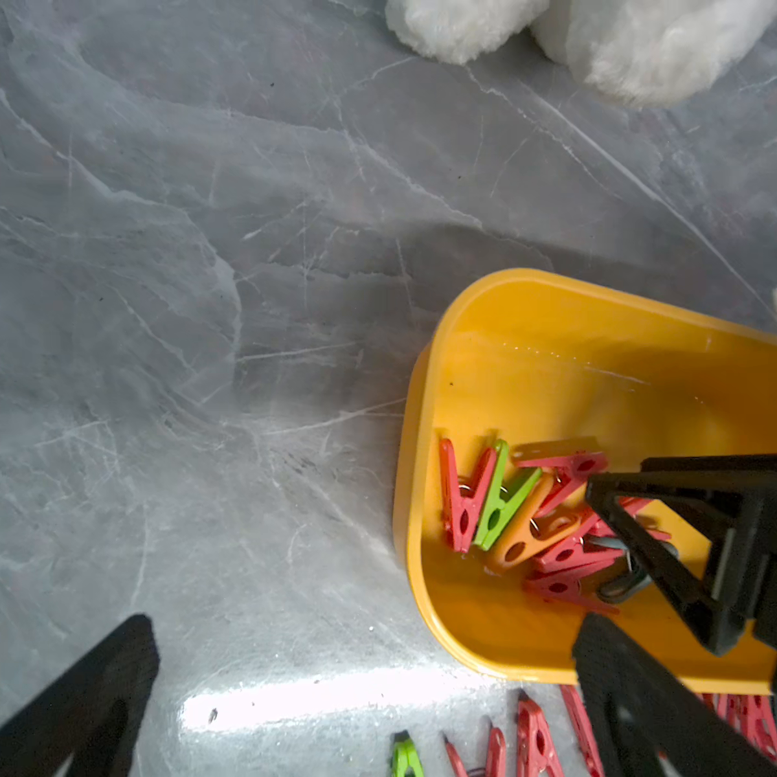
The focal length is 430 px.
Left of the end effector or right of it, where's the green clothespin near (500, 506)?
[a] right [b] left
[a] right
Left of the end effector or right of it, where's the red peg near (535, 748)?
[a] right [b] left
[a] right
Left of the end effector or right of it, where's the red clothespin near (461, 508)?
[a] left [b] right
[b] right
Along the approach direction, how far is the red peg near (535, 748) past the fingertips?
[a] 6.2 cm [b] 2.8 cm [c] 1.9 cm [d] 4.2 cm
[a] 6.2 cm
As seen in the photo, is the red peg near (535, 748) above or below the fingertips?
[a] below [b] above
[a] below
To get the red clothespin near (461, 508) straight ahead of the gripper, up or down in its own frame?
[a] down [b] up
[a] down
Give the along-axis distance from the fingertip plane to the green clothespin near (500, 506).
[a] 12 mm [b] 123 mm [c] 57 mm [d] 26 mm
[b] 123 mm
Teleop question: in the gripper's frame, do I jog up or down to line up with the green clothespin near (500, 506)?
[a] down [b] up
[a] down
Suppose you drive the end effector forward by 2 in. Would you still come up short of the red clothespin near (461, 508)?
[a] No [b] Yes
[b] Yes
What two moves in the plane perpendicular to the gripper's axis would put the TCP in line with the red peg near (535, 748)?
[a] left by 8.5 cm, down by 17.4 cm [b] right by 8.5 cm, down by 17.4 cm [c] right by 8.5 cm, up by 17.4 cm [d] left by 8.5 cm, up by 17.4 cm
[b] right by 8.5 cm, down by 17.4 cm
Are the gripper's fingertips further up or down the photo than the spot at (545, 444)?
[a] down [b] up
[a] down
